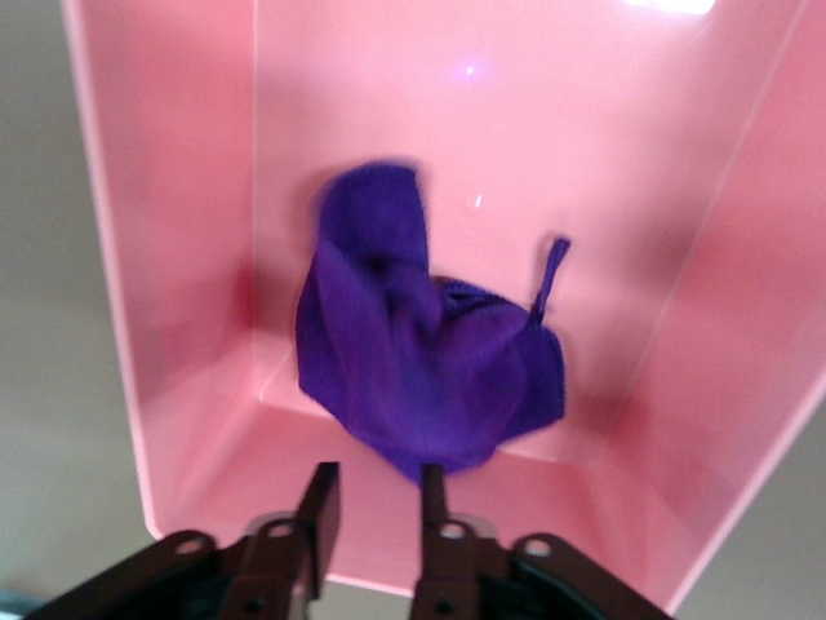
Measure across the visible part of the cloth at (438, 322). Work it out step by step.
True size ~ 13.2 cm
Edges: (297, 318), (541, 325)
Size in the image = sqrt((541 - 297)**2 + (325 - 318)**2) = 244 px
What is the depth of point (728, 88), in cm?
21.2
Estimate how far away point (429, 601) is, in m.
0.087
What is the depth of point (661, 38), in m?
0.206
